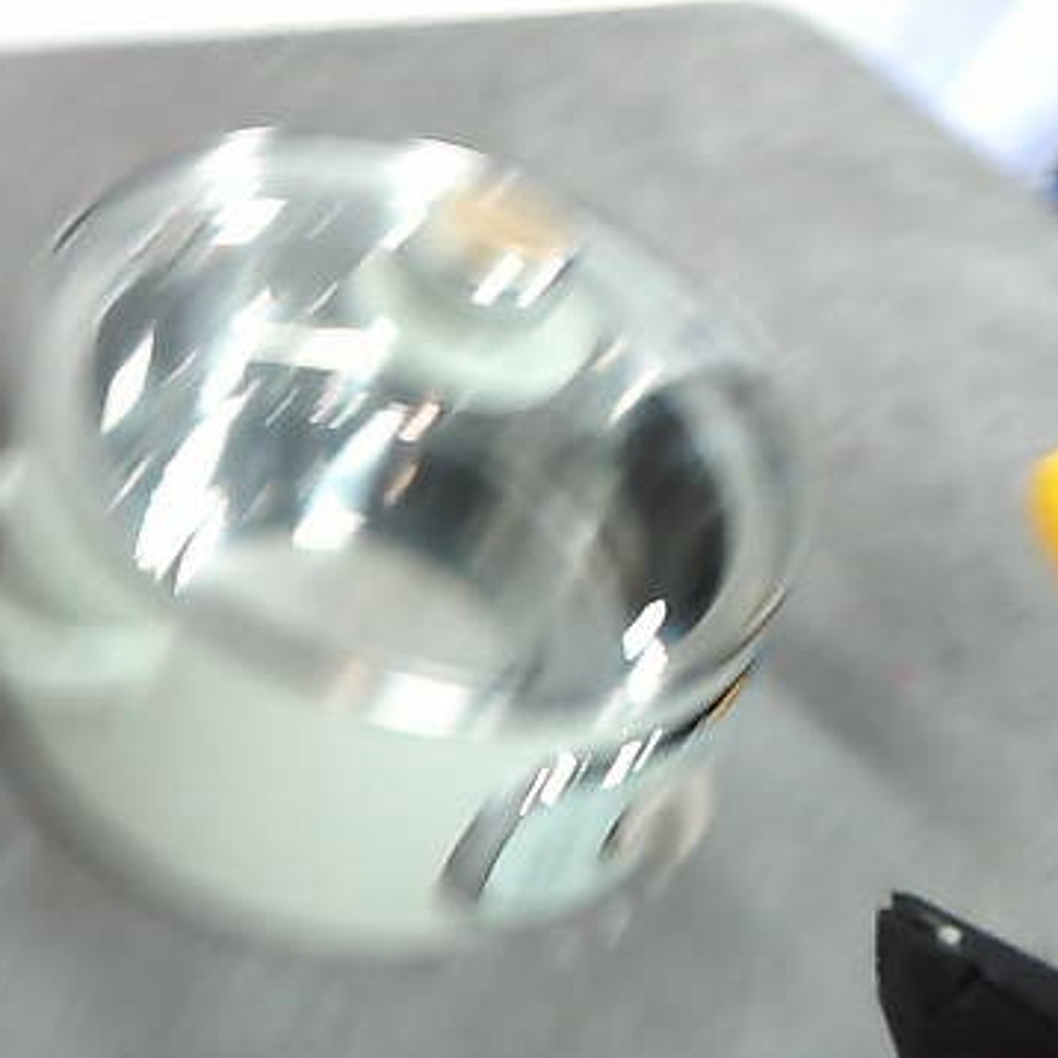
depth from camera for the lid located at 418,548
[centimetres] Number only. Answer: 52.4
